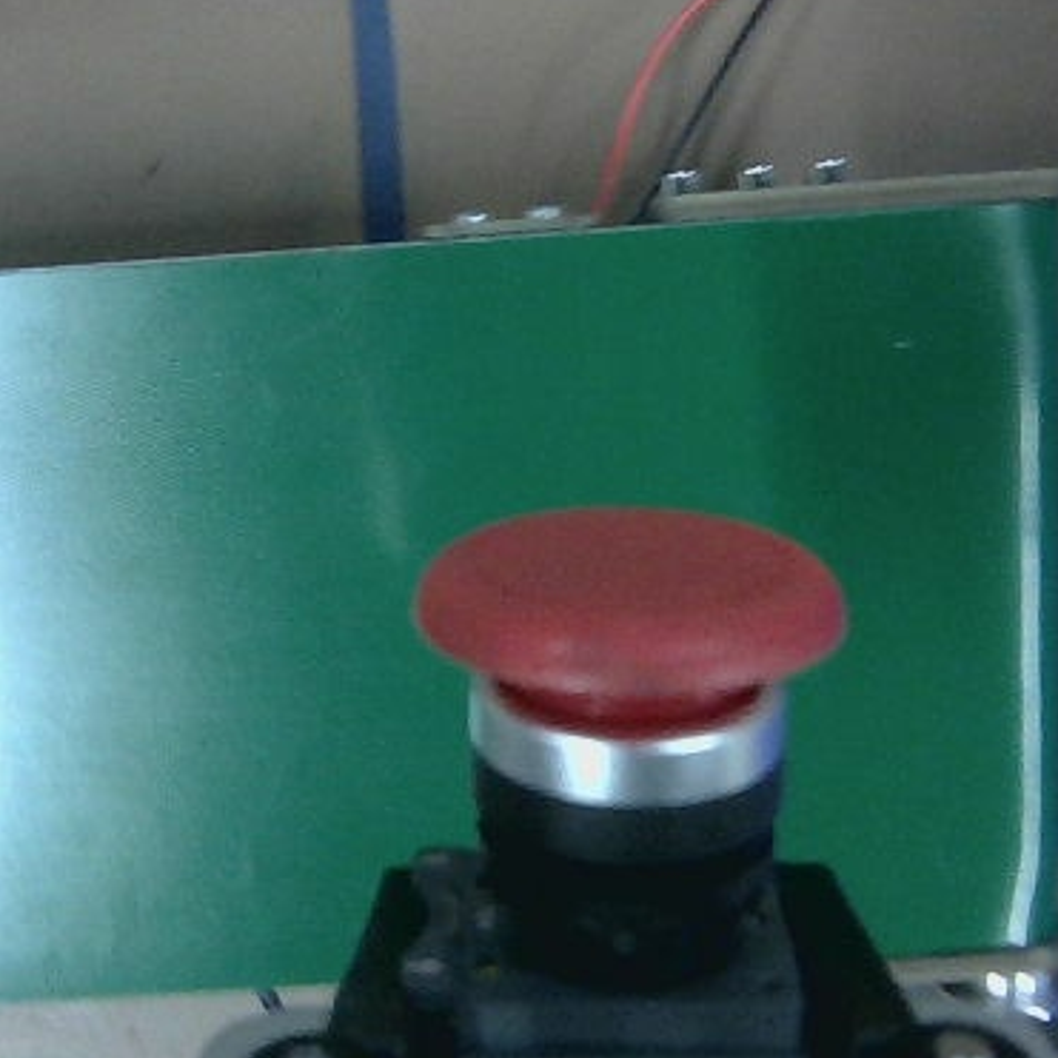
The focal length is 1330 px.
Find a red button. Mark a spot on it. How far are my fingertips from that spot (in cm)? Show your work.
Where the fingertips would meet: at (602, 945), depth ≈ 16.0 cm
Red button: at (617, 623), depth ≈ 12.6 cm
Forward = object depth - fingertip depth = 12.6 - 16.0 = -3.4 cm
Right of the fingertips ≈ -0.1 cm
Down from the fingertips ≈ -4.3 cm
Total distance = √(forward² + right² + down²) = √((-3.4)² + (-0.1)² + (-4.3)²) = 5.5 cm
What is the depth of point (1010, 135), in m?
0.319
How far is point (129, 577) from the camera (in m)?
0.264
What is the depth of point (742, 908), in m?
0.132
